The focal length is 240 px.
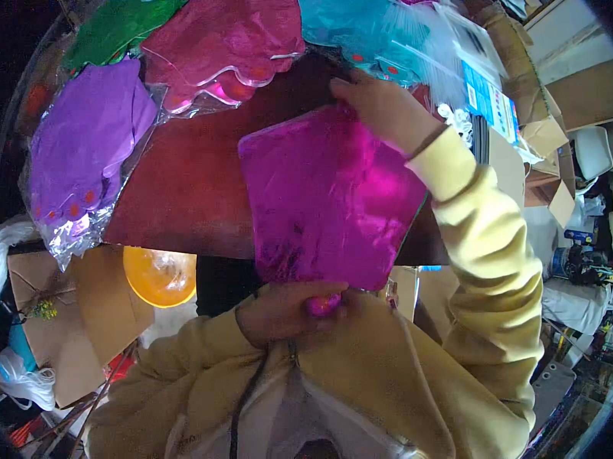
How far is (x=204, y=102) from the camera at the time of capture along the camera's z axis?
0.240 metres

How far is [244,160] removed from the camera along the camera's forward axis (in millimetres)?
253

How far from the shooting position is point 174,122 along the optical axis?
0.788ft

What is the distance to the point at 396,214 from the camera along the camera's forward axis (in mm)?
289

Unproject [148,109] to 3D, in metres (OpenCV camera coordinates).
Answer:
(-0.200, -0.151, 0.219)

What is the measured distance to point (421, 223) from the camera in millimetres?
296

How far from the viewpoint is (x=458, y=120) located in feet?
0.992

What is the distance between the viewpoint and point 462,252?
7.59 inches

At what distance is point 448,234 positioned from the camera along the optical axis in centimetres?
21.2

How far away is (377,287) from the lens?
280 mm
